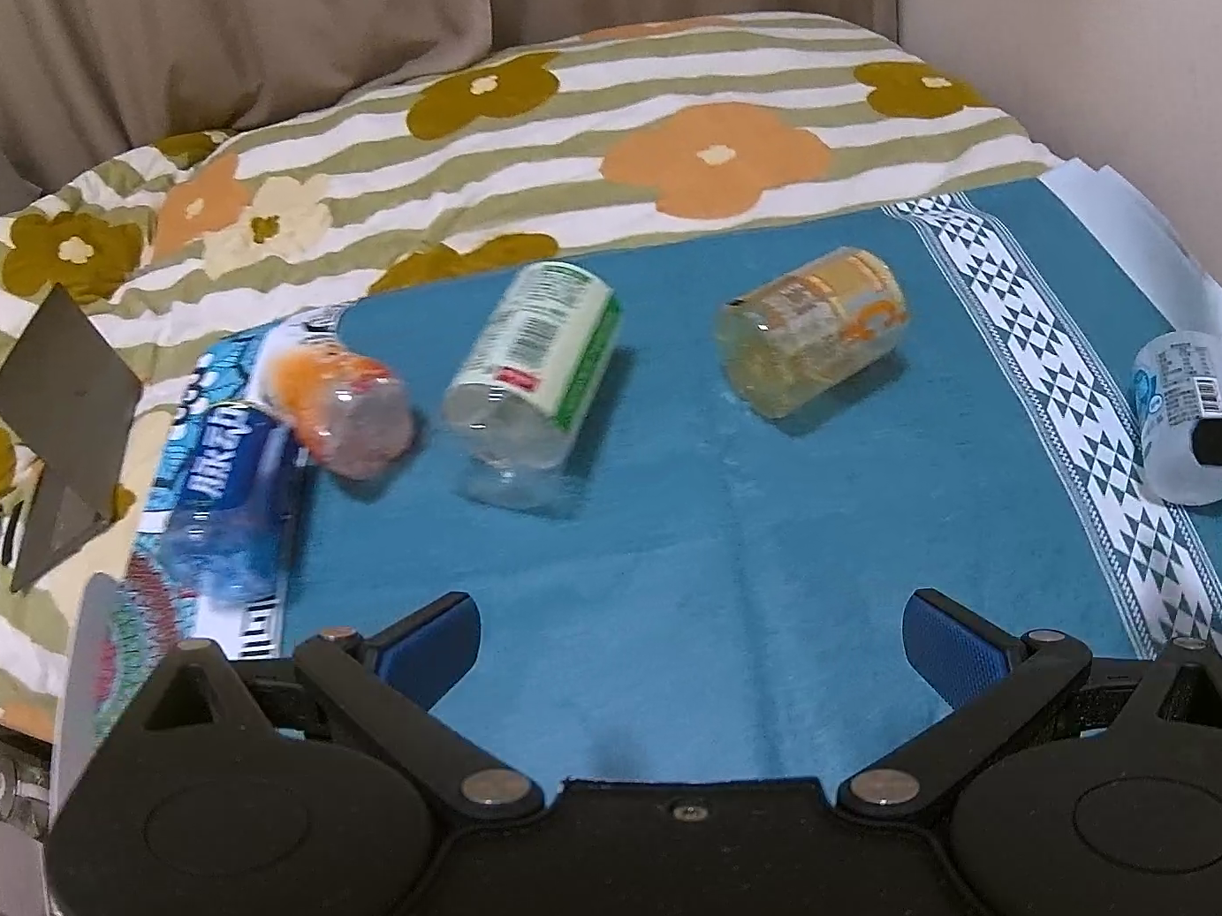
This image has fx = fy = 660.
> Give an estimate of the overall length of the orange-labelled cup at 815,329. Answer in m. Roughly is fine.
0.10 metres
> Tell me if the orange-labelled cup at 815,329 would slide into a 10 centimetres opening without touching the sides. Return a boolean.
True
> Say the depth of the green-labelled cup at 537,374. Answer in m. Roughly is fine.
0.27 metres
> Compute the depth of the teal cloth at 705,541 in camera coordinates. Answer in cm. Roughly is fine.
28 centimetres
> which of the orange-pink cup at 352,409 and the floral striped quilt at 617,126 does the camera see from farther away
The floral striped quilt
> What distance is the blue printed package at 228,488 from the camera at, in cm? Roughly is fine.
24 centimetres
